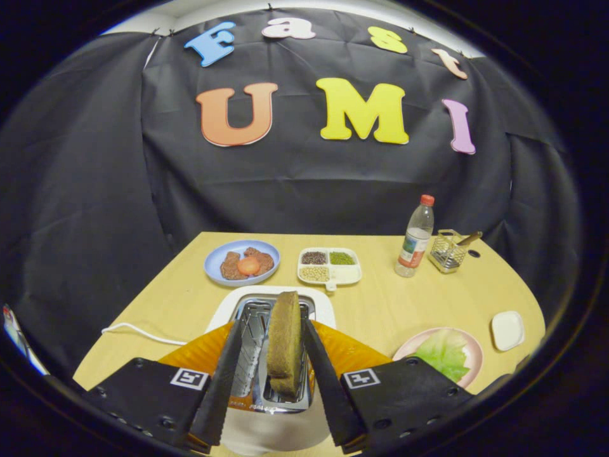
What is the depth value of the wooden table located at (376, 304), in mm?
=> Its depth is about 384 millimetres.
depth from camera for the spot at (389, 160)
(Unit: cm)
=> Around 69.5 centimetres.
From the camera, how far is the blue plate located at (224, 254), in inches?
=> Roughly 20.6 inches.
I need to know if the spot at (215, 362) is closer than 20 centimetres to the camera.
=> Yep
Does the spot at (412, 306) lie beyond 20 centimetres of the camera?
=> Yep
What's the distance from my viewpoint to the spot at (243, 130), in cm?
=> About 63.0 centimetres.
